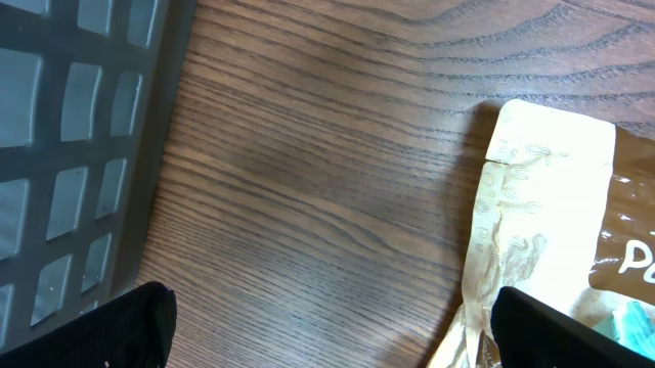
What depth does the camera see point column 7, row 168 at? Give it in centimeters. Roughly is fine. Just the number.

9

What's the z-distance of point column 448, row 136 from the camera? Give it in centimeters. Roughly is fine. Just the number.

16

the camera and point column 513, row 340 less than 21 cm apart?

yes

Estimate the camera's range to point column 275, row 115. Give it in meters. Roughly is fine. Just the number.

0.17

